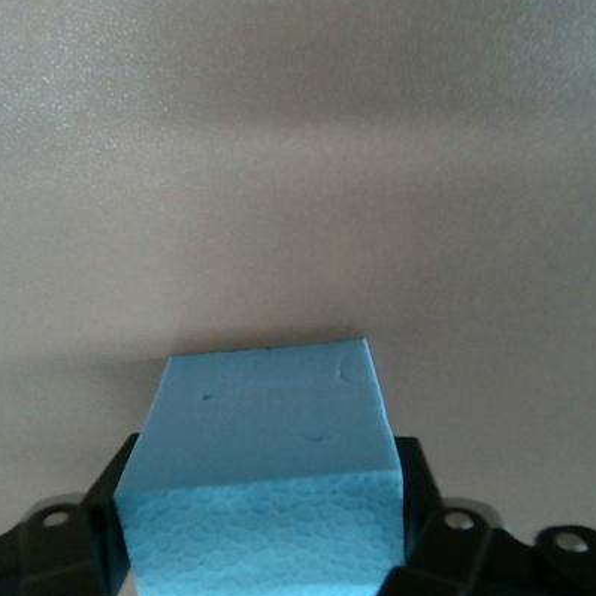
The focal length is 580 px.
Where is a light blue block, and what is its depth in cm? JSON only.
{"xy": [260, 489], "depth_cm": 11.8}
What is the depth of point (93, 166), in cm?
15.6
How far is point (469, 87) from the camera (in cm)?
15.3
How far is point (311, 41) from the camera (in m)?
0.15
